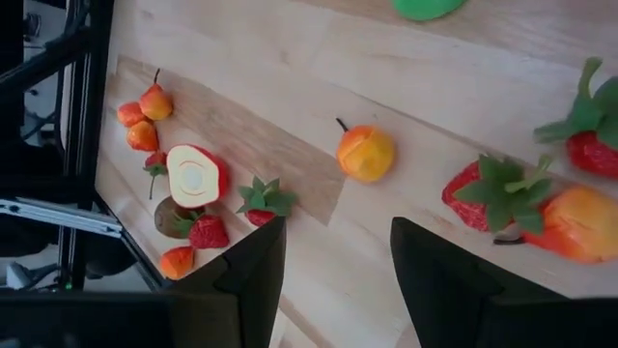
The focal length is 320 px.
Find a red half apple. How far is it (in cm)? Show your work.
Location: (196, 168)
Endpoints: (194, 146), (201, 205)
Size in pixels = √((201 − 194)² + (205 − 146)²) = 59 px
Actual size ≈ 5.1 cm
Depth = focal length × actual size / size in pixels = 320 × 5.1 / 59 = 27.7 cm
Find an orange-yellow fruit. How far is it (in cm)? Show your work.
Location: (365, 151)
Endpoints: (340, 140), (391, 166)
Size in pixels = √((391 − 340)² + (166 − 140)²) = 57 px
Actual size ≈ 3.1 cm
Depth = focal length × actual size / size in pixels = 320 × 3.1 / 57 = 17.4 cm
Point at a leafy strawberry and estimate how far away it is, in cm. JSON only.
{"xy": [155, 164], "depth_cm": 33.1}
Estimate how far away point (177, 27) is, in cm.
31.6
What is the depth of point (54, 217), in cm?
42.0
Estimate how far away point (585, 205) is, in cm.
11.6
